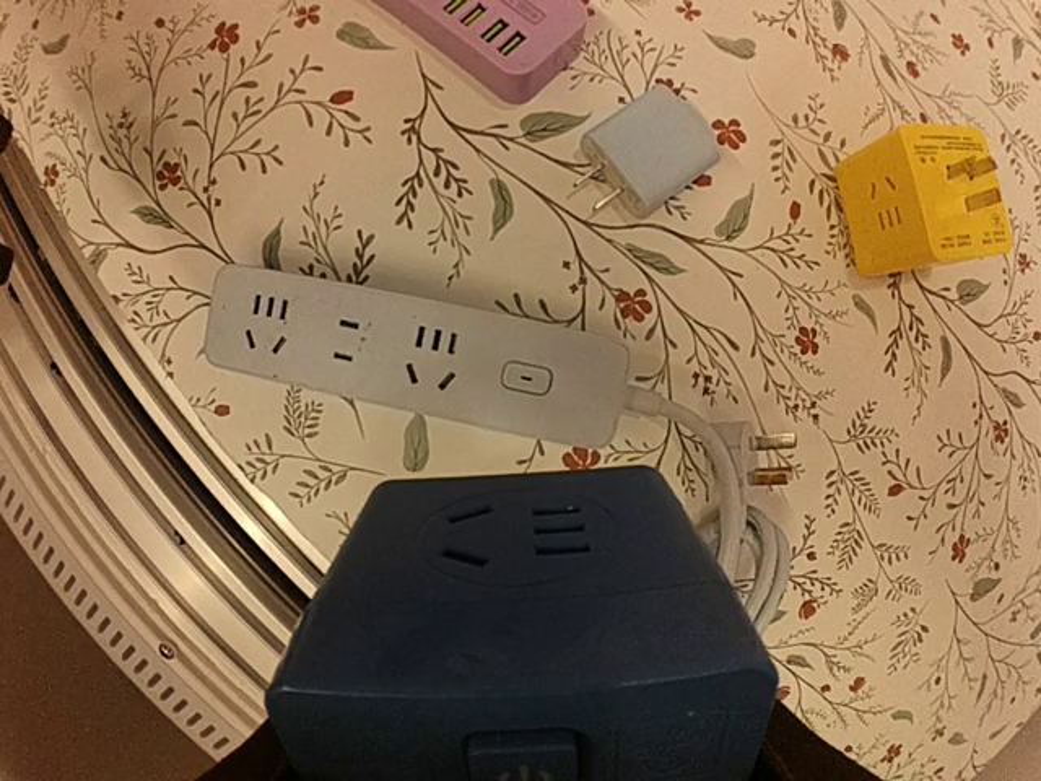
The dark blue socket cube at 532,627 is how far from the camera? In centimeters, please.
6.1 centimeters
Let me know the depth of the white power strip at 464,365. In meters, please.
0.207 meters
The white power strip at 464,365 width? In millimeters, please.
42 millimeters
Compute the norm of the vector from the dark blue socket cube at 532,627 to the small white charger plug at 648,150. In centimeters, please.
19.4 centimeters
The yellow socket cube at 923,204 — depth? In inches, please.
6.9 inches
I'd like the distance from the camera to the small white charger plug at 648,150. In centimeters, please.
20.4 centimeters
